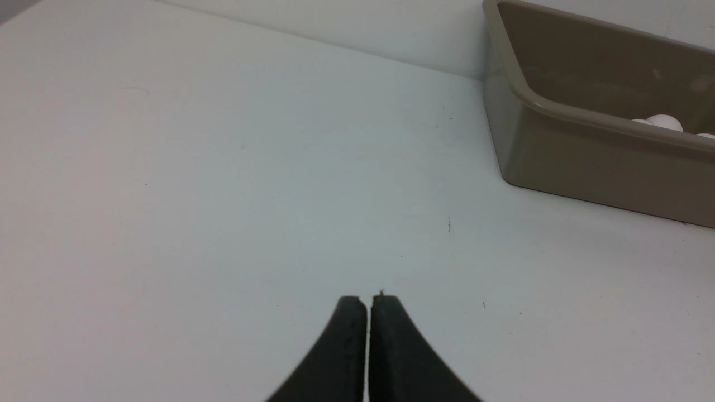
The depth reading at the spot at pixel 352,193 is 37.1 centimetres.
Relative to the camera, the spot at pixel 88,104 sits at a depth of 37.7 centimetres.
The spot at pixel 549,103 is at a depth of 35.2 centimetres.
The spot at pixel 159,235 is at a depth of 30.0 centimetres.
